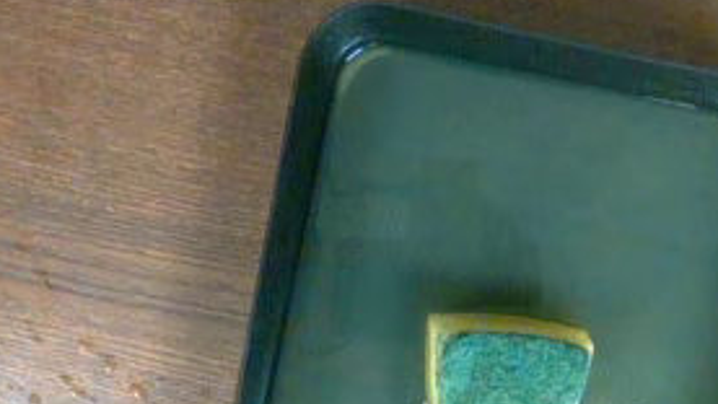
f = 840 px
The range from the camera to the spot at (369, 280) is 309mm.
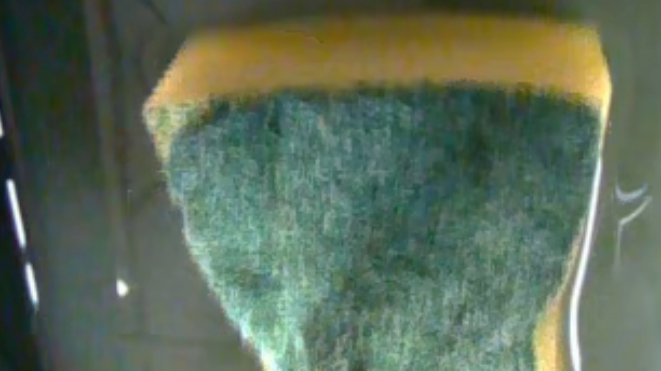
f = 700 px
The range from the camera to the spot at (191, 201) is 90mm.
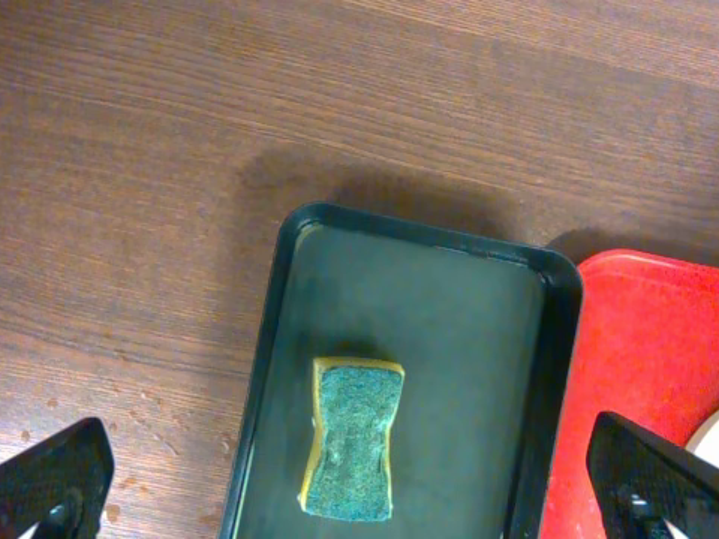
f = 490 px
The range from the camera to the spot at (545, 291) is 332mm.
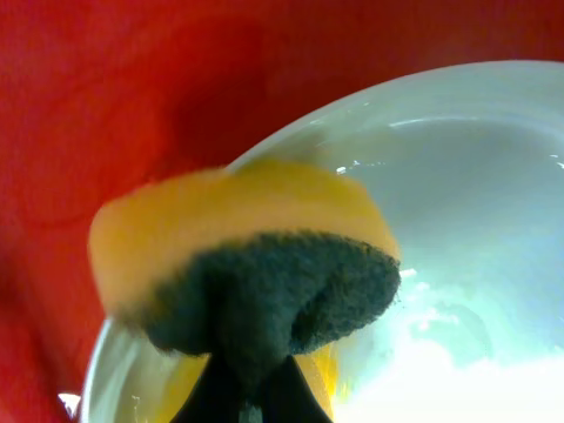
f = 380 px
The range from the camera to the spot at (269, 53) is 90mm.
